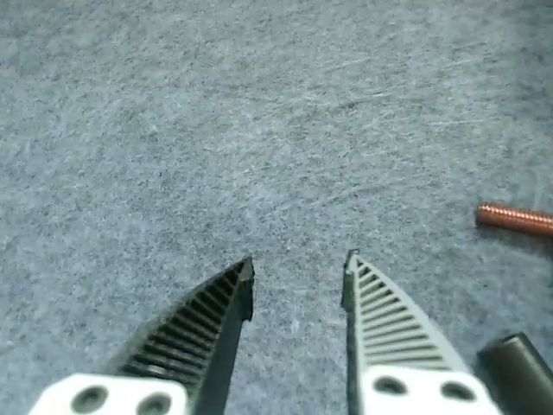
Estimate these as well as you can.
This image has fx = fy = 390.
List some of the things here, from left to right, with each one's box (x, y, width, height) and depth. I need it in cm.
1. copper threaded rod: [476, 203, 77, 34], 15.7 cm
2. black cylinder: [479, 333, 74, 82], 12.9 cm

